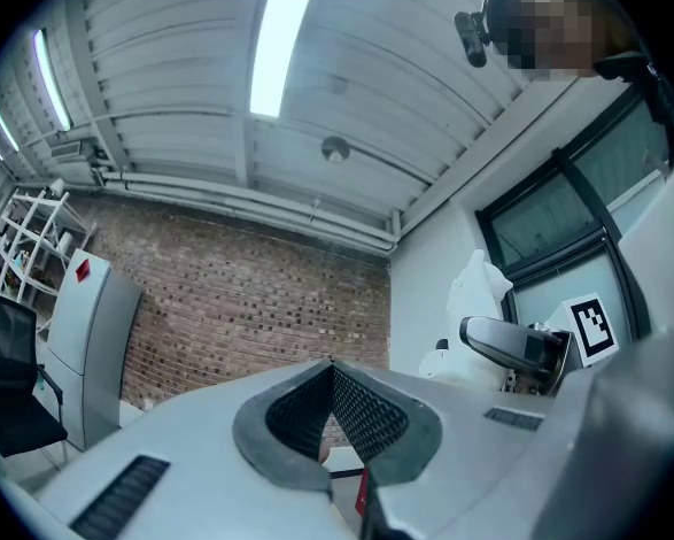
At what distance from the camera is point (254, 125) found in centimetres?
111.1

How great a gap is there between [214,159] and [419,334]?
2671mm

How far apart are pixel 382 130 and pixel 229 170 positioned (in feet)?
5.122

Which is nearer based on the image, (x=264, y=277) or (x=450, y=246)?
(x=450, y=246)

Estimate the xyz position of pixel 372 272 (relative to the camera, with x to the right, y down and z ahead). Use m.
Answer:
(0.431, 0.034, 2.067)

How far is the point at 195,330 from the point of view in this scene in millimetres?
1177

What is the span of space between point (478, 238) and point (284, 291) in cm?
178.4

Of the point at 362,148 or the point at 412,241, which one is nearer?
the point at 362,148

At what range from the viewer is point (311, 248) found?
1896 millimetres

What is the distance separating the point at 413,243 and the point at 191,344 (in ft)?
7.944

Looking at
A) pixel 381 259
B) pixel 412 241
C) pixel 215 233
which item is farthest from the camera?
pixel 381 259

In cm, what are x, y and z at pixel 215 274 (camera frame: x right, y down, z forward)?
(-114.6, 3.2, 141.6)

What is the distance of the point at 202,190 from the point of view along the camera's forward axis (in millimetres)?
1322

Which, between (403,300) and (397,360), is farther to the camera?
(403,300)

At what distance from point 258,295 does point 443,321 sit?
161.6 cm

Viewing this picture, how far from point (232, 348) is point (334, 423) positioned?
1156 millimetres

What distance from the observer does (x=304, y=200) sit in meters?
1.865

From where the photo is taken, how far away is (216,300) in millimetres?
1340

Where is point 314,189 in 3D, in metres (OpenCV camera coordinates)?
(-0.242, -0.875, 1.756)

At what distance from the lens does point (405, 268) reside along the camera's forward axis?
1.900m

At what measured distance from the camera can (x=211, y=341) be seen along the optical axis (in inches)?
47.20

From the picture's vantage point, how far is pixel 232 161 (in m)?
1.424

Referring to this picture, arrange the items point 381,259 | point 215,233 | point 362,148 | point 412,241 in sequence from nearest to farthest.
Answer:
1. point 362,148
2. point 215,233
3. point 412,241
4. point 381,259
